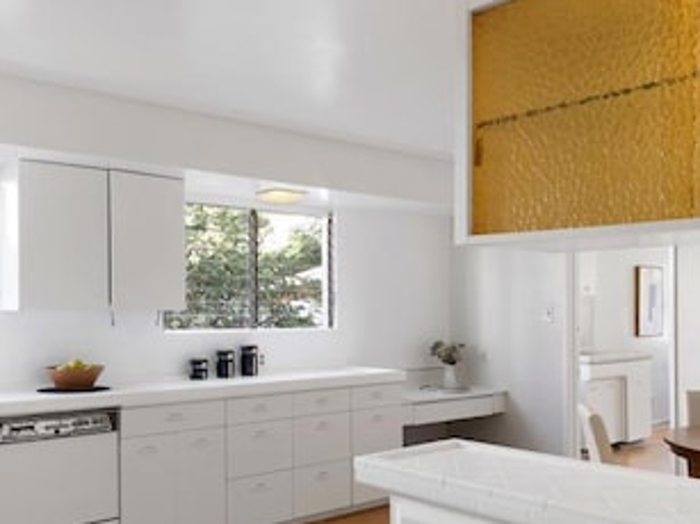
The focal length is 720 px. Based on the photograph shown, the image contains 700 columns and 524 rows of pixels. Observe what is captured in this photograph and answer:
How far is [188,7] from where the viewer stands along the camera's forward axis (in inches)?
118

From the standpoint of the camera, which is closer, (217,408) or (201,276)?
(217,408)

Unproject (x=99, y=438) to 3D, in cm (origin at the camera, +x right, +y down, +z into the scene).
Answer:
(-140, 99, 399)

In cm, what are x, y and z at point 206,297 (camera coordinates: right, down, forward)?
(-105, 27, 531)

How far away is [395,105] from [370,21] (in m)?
1.31

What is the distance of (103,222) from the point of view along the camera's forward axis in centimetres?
439

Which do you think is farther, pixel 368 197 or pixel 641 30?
pixel 368 197

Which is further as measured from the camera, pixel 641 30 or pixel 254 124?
pixel 254 124

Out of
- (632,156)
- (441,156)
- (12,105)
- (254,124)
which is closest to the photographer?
(632,156)

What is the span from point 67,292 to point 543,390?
12.5ft

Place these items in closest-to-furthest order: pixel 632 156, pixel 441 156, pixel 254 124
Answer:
pixel 632 156 → pixel 254 124 → pixel 441 156

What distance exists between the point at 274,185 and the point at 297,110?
2.14ft

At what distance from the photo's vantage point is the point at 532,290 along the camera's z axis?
613 cm

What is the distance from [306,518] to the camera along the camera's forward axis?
4.86 metres

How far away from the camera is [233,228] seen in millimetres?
5533

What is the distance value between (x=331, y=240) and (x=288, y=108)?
1.76 meters

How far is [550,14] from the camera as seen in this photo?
2042mm

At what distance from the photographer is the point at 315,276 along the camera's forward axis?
6.00 m

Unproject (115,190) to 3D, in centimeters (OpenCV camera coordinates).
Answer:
(-141, -42, 444)

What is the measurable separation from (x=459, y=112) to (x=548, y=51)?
1.07 feet

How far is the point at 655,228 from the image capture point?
1744 millimetres

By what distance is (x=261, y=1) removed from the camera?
116 inches

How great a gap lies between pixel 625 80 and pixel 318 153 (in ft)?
11.4
